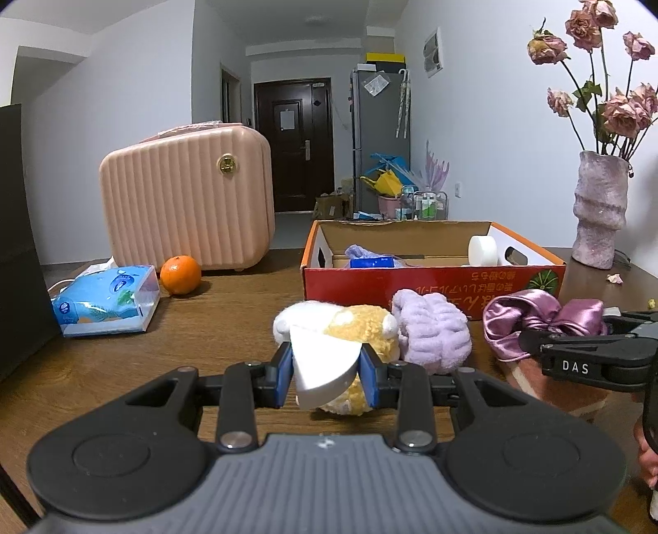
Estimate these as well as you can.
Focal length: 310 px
What's the range from the camera to point (526, 199)? Report lengths in cm.
106.4 centimeters or so.

Give the depth of point (116, 344) relative to the camera. Report lengths in cm.
About 30.5 centimeters from the camera.

Judging from the image, how far is point (368, 141) from point (290, 191)? Report lengths in cm.
Looks like 220.3 centimeters.

Depth of point (334, 107) from the viewer? Report lengths in cm.
Depth: 425.7 centimeters.

what depth is point (368, 141) at
Report lengths in cm.
Point (368, 141) sits about 282.4 centimeters away.

Give me the depth of point (290, 191). Report lengths in cm.
Looks like 478.7 centimeters.

How far off is point (79, 335) from whoever took this picture? Report lengths in cm.
The camera is 30.7 centimeters from point (79, 335).

Let me know the depth of point (80, 316). Report lengths in cm.
Somewhere near 29.3 centimeters.

